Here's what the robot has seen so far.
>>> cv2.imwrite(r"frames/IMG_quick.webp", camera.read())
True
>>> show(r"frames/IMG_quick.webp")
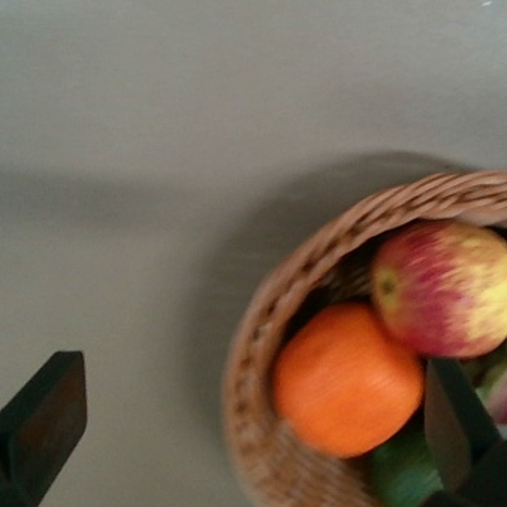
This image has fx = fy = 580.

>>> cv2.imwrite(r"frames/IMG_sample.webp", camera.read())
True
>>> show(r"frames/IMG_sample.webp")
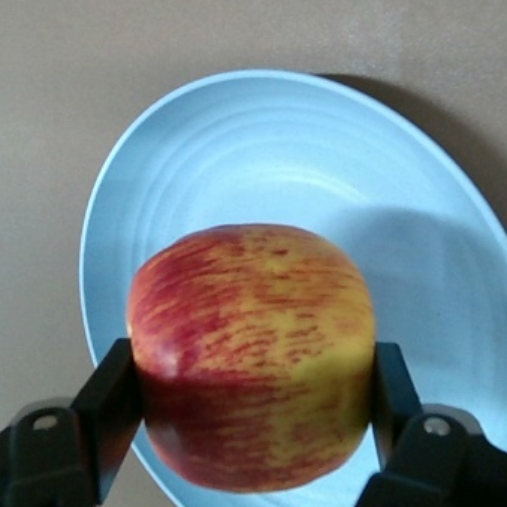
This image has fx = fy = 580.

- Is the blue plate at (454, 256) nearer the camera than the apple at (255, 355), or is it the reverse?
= apple
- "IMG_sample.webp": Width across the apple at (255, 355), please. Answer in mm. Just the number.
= 57
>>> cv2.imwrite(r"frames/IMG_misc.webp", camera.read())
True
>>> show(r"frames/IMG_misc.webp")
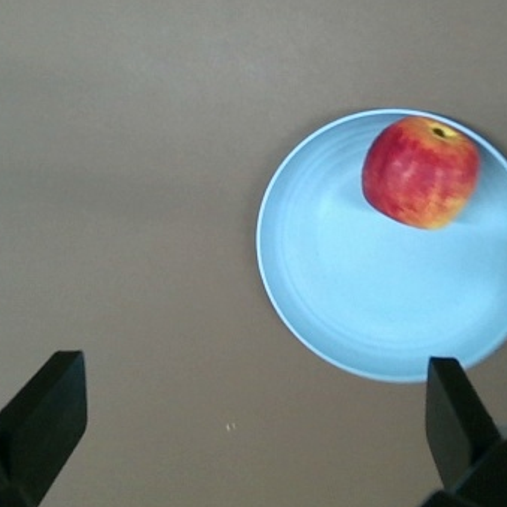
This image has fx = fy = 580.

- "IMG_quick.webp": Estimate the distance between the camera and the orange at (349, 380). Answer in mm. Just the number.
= 277
